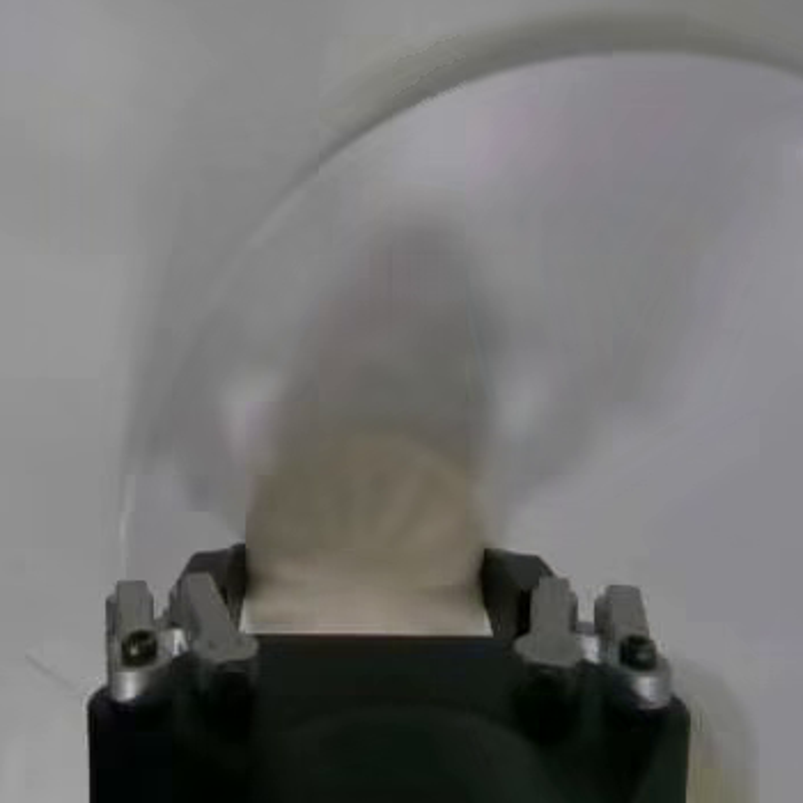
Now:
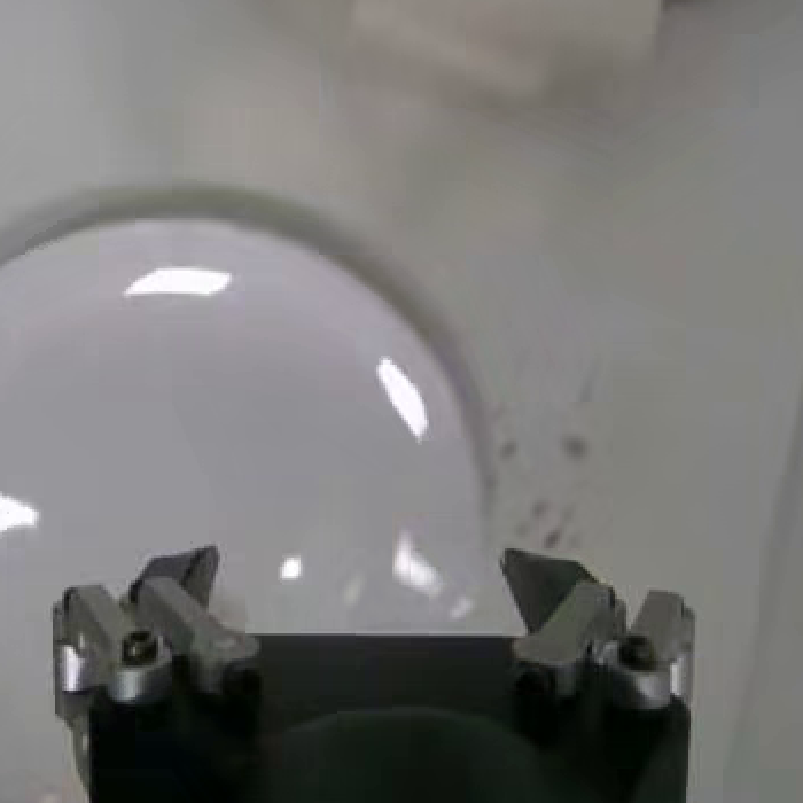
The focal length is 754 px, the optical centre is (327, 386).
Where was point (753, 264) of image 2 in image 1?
out of view
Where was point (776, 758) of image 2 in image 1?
out of view
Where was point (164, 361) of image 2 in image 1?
[554, 308]
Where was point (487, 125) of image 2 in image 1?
out of view
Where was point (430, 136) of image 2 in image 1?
out of view
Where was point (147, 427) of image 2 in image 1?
[541, 417]
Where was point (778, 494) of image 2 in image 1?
out of view
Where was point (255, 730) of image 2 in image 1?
on the gripper
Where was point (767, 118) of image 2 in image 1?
out of view
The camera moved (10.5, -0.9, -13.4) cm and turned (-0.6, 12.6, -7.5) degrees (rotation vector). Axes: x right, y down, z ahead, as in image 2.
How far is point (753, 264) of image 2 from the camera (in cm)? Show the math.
In image 1: out of view, so can't triangulate
Depth by eye ≈ 45.4 cm
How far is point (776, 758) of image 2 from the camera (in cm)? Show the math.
In image 1: out of view, so can't triangulate
Depth by eye ≈ 43.6 cm
